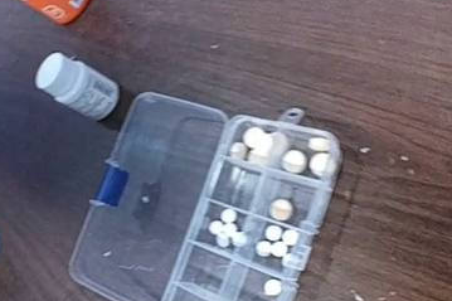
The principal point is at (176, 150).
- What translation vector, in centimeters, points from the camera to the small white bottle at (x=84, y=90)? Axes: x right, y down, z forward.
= (-6.7, -4.3, 30.5)
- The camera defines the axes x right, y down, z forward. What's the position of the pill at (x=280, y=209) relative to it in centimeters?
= (5.5, 3.2, 22.1)
